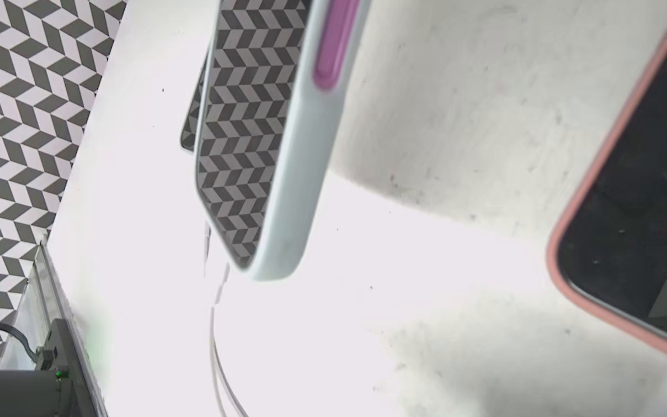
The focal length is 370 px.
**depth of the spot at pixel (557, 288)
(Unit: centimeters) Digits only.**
11.5

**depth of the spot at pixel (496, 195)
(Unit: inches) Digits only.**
5.1

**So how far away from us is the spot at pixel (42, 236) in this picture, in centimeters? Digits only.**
47.1

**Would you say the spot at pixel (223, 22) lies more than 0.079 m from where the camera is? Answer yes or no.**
Yes.

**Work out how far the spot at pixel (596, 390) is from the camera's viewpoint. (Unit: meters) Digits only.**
0.104

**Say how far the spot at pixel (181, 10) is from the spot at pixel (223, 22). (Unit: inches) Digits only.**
9.9

